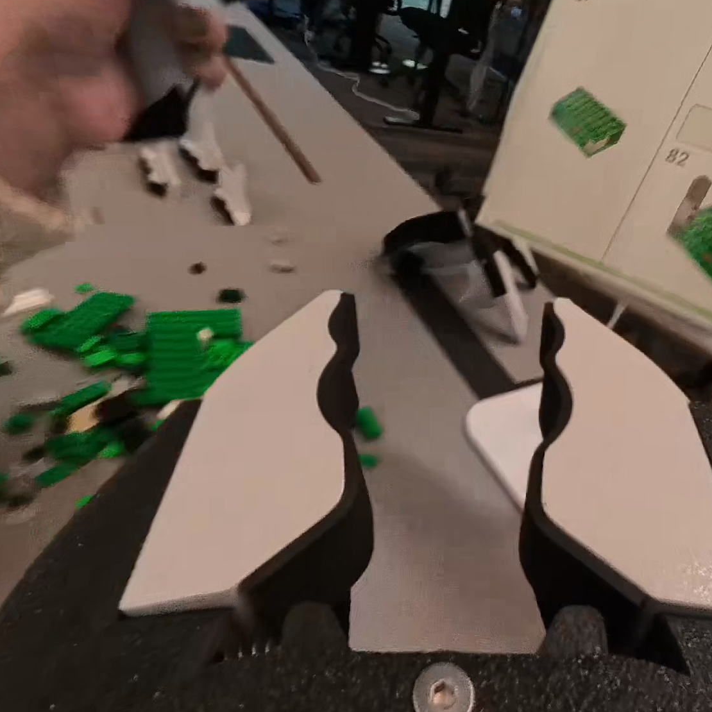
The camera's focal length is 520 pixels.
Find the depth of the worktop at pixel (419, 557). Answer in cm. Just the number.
31.1

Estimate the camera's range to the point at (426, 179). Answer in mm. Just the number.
2603

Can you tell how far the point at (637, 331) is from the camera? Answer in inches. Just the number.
73.6

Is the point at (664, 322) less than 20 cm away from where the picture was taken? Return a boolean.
false

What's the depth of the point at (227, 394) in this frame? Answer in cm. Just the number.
9.8

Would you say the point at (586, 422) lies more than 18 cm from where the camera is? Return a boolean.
false

